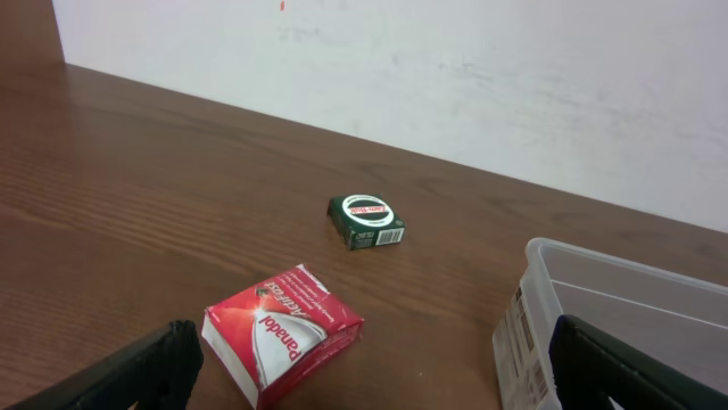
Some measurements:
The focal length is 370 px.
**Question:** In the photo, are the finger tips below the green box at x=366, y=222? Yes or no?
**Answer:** Yes.

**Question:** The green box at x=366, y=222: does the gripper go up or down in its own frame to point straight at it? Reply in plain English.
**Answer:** In gripper coordinates, pointing straight at the green box at x=366, y=222 requires the gripper to move down.

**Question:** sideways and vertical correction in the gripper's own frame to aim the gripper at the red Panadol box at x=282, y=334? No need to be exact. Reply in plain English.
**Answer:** The alignment correction needed for the red Panadol box at x=282, y=334 in the end effector's frame is 5 centimeters to the left and 11 centimeters down.

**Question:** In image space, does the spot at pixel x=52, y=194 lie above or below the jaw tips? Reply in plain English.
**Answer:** In the picture, the spot at pixel x=52, y=194 is above the jaw tips.

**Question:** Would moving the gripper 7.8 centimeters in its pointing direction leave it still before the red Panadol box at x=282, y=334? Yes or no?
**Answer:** Yes.

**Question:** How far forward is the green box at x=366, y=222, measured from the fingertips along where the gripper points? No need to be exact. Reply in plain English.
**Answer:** The forward distance from the fingertips along the tool axis to the green box at x=366, y=222 is 26 centimeters.

